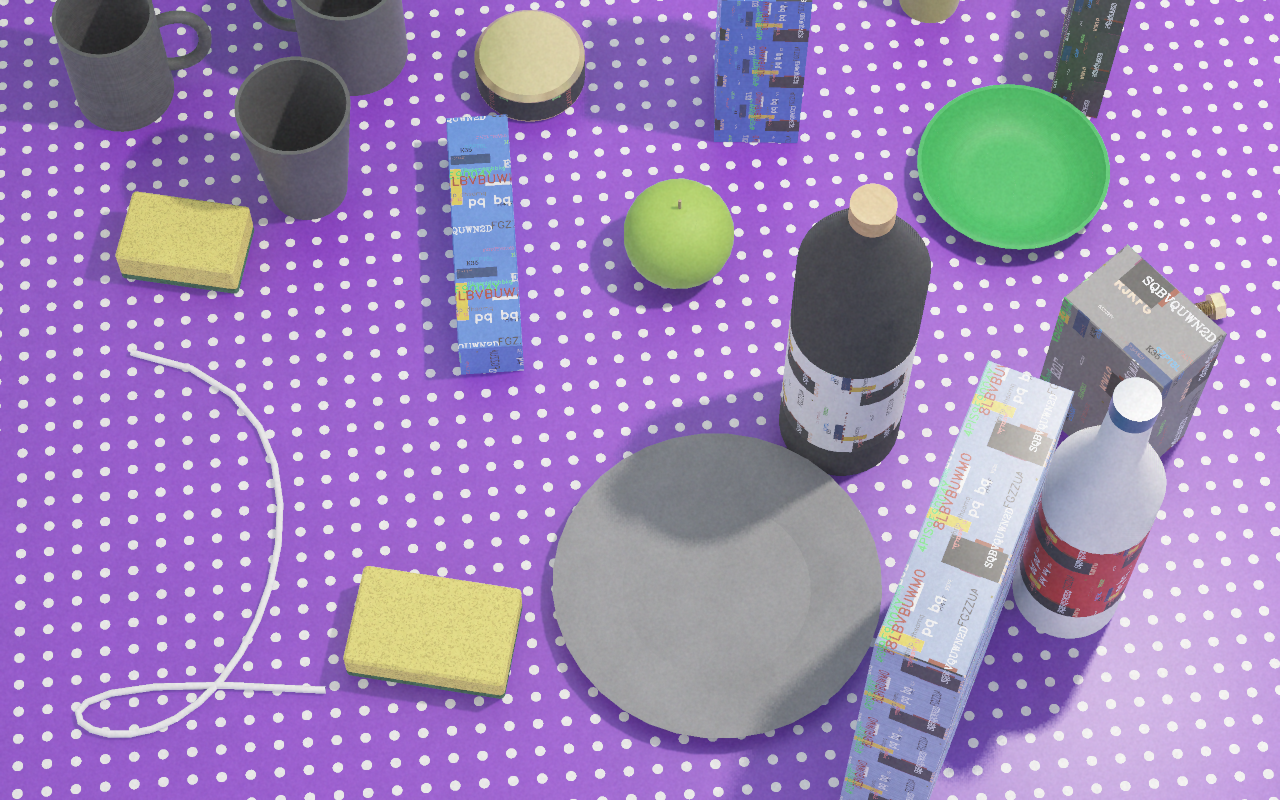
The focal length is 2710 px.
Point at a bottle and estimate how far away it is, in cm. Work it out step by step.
Location: (853, 334)
Opposite edges: (790, 318), (917, 340)
Apparent size = √((917 − 790)² + (340 − 318)²) = 129 px
True size ≈ 8.6 cm
Depth = focal length × true size / apparent size = 2710 × 8.6 / 129 = 180.7 cm
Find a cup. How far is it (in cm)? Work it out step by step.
Location: (296, 122)
Opposite edges: (288, 215), (294, 57)
Apparent size = √((294 − 288)² + (215 − 57)²) = 158 px
True size ≈ 12.3 cm
Depth = focal length × true size / apparent size = 2710 × 12.3 / 158 = 211.0 cm
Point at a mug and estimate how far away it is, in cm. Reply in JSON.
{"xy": [129, 72], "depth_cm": 202.5}
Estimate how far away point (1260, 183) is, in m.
2.074
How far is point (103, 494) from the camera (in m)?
1.954
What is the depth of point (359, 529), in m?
1.942
